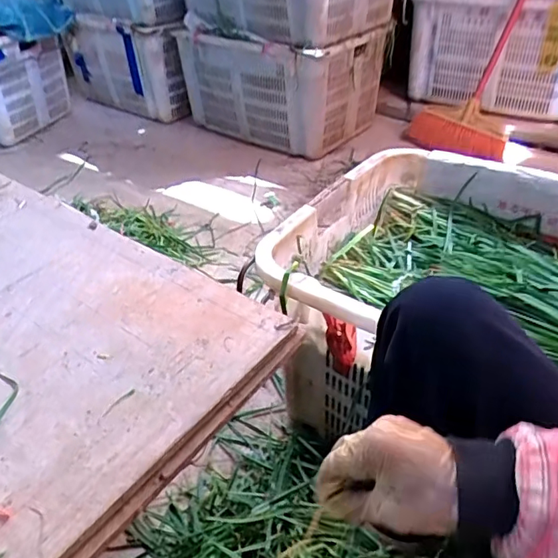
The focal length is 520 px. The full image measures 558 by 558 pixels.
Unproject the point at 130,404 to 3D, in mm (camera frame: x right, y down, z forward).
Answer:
(-136, 115, 477)

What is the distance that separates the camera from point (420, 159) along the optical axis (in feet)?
3.092

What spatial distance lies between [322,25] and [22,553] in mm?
1406

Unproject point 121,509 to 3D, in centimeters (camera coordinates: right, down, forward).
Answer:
(-12.4, 18.3, 41.2)

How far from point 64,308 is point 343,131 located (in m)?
1.228

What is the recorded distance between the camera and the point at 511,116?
174.1cm

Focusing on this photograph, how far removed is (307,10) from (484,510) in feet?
4.328

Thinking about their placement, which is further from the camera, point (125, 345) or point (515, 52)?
point (515, 52)

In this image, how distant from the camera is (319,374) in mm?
767

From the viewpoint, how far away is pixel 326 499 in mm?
375

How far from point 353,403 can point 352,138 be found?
113.0 cm

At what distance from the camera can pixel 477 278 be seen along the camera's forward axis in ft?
2.403

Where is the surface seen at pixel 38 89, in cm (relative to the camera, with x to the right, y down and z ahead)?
(-83.2, -65.5, 179.9)

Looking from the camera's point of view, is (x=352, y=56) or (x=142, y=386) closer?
(x=142, y=386)

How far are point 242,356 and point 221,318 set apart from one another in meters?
0.059

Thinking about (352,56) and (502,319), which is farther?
(352,56)

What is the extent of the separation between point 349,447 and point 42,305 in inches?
15.60

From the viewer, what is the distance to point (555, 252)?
2.680 ft

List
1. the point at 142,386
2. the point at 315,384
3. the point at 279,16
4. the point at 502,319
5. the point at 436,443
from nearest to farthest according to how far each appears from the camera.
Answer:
the point at 436,443
the point at 502,319
the point at 142,386
the point at 315,384
the point at 279,16

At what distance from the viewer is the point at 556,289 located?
68.0cm

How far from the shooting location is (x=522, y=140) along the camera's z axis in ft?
5.487

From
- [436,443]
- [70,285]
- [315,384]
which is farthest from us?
[315,384]

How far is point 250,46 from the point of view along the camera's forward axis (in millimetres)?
1476
